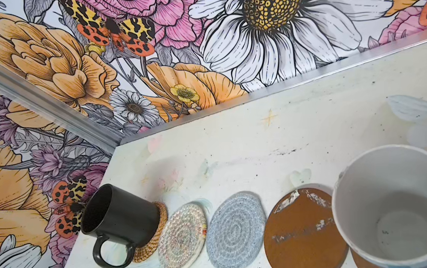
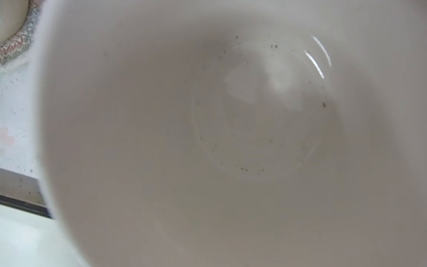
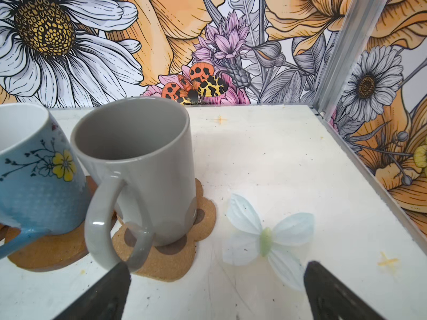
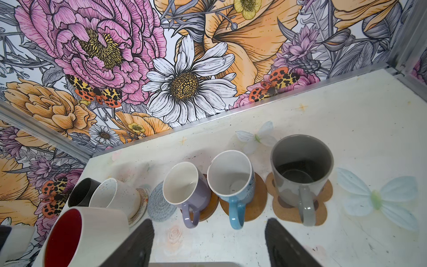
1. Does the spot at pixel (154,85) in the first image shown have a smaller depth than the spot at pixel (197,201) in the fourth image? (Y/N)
N
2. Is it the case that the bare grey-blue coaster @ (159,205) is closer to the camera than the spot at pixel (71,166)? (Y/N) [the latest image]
Y
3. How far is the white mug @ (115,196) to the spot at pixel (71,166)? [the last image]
about 53.8 cm
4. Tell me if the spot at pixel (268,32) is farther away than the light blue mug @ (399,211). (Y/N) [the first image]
Y
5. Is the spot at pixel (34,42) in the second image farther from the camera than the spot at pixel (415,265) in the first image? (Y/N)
Y
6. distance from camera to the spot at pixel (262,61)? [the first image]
about 47.4 cm
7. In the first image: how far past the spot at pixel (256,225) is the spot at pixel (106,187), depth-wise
about 13.3 cm
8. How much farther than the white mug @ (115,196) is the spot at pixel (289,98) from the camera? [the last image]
about 7.8 cm
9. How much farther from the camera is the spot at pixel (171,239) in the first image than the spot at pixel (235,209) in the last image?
20.4 cm
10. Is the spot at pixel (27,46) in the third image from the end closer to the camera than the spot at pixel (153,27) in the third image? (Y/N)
Y
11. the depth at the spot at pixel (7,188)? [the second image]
about 23.7 cm
